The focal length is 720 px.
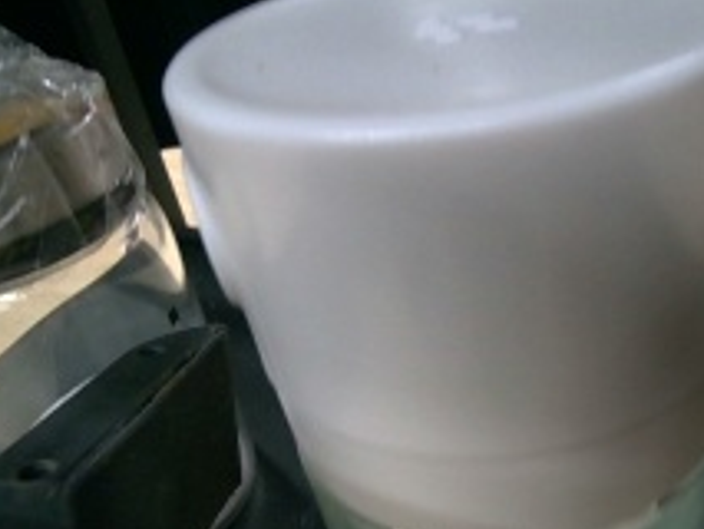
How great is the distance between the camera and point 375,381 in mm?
67

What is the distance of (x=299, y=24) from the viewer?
8.1cm

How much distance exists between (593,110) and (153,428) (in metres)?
0.058

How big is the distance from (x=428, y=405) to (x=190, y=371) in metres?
0.035

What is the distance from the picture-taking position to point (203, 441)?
0.093m

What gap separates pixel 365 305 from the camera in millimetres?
61

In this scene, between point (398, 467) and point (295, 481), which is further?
point (295, 481)

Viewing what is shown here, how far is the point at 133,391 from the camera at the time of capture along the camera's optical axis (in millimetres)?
85

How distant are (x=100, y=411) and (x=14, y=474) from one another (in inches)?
0.45

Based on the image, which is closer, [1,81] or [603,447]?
[603,447]

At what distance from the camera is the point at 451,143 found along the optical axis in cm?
5.1

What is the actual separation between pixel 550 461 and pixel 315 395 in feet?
0.080

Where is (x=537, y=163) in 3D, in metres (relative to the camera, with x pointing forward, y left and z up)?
(0.051, -0.014, 0.007)

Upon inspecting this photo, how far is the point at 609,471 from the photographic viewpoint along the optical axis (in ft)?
0.224

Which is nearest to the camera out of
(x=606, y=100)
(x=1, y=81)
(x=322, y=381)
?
(x=606, y=100)

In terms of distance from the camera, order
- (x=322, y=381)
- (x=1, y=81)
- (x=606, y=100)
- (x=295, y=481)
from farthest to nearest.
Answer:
(x=295, y=481), (x=1, y=81), (x=322, y=381), (x=606, y=100)

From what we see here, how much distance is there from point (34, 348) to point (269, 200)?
0.327 ft

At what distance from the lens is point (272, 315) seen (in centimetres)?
7.0

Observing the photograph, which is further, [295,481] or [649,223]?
[295,481]

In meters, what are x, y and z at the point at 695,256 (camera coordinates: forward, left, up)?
(0.059, -0.030, 0.001)

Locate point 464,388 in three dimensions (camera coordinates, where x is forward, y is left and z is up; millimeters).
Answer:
(63, -10, -11)

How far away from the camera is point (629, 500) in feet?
0.236
